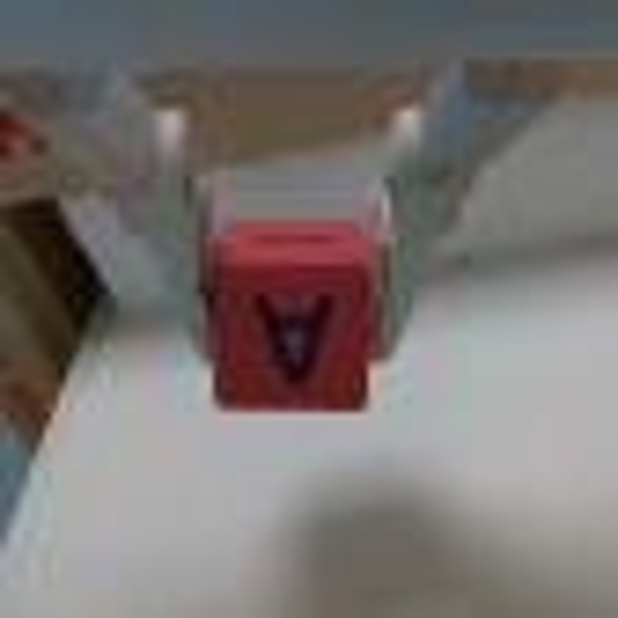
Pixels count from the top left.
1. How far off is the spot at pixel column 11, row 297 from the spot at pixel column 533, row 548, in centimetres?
20.3 cm
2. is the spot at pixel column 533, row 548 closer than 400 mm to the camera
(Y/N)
Y
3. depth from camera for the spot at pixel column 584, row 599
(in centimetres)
19.5 cm
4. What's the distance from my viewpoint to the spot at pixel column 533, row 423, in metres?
0.240 m
